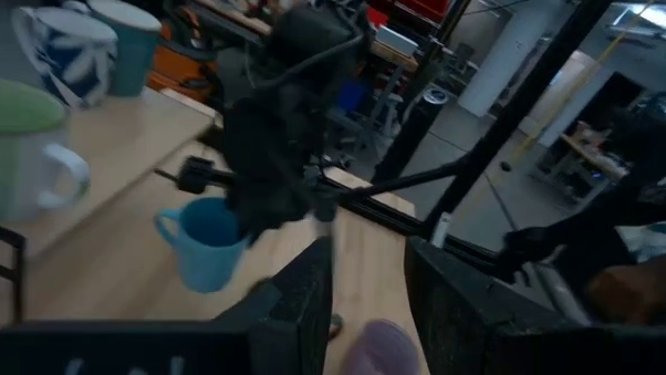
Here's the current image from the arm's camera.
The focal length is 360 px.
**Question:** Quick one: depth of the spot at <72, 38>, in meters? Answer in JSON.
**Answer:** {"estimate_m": 0.430}

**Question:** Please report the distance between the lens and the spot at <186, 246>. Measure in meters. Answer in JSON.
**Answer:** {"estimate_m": 0.405}

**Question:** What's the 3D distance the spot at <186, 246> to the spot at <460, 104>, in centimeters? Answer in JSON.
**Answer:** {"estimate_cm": 591.4}

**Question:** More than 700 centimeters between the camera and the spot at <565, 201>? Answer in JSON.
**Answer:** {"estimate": false}

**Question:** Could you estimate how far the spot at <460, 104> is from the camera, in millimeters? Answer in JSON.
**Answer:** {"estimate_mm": 5709}

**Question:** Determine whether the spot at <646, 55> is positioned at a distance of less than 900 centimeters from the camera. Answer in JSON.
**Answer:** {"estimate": true}

